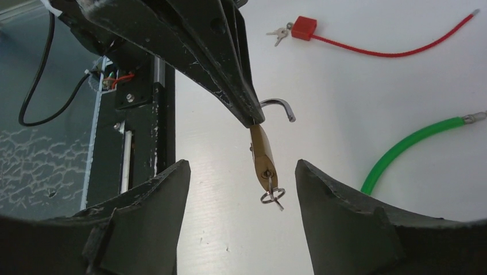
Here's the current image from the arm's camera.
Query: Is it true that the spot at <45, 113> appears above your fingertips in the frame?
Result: Yes.
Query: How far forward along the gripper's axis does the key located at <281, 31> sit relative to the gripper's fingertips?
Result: Estimated 31.9 cm.
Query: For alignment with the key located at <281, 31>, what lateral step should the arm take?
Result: My estimate is 6.3 cm to the right.
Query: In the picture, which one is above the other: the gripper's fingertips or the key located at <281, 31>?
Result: The key located at <281, 31> appears above the gripper's fingertips in the picture.
